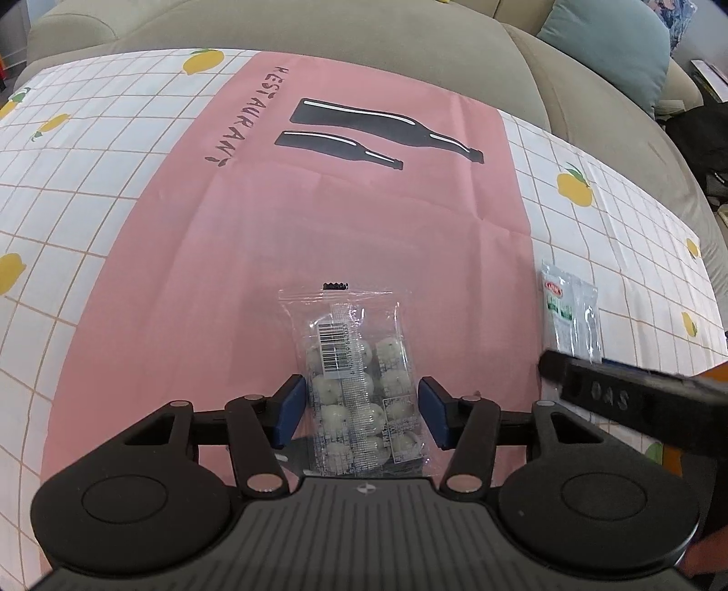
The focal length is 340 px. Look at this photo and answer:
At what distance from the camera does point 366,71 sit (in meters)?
0.31

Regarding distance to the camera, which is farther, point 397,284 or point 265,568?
point 397,284

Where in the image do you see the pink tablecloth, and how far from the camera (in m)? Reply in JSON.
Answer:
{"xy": [227, 272], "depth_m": 0.181}

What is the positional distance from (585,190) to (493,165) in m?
0.14

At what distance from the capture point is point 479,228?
238mm

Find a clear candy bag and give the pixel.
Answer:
[359, 387]

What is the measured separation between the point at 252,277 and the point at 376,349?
0.272 ft

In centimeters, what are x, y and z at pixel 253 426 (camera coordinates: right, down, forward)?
(-3.0, 3.3, 8.2)

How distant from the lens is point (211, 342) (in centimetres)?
16.4

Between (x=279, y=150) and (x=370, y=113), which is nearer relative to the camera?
(x=279, y=150)

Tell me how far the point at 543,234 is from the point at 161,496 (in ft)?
0.97

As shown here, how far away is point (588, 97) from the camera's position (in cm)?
47.4

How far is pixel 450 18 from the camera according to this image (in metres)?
0.46

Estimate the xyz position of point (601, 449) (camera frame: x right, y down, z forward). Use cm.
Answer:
(5.6, 3.5, 6.1)

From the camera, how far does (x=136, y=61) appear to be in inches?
10.41

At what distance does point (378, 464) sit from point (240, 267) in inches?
5.07

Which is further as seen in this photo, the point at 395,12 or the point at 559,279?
the point at 395,12

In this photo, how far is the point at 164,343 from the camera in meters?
0.16

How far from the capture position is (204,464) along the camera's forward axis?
0.445 ft
